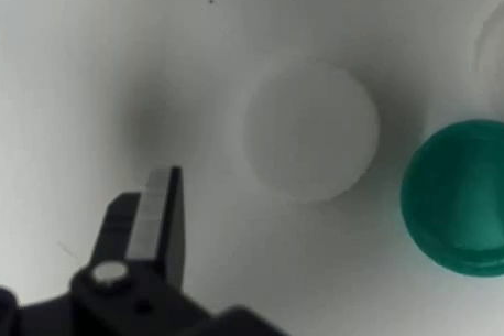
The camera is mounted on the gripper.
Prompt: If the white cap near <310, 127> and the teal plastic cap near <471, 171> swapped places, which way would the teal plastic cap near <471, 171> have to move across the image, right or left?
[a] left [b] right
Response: [a]

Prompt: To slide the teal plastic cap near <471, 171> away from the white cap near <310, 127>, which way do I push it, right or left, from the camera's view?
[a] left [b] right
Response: [b]

